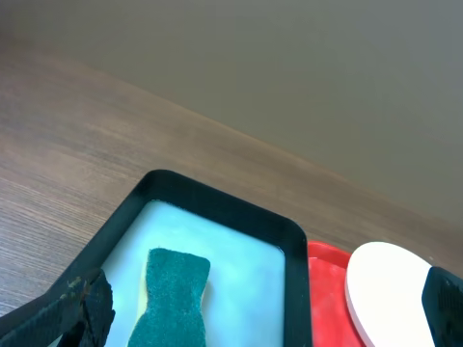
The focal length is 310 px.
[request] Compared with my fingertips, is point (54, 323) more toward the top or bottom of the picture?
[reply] bottom
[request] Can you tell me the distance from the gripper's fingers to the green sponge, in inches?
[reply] 6.4
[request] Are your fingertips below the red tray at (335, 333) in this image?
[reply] no
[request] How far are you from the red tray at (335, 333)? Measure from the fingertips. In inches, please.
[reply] 10.2
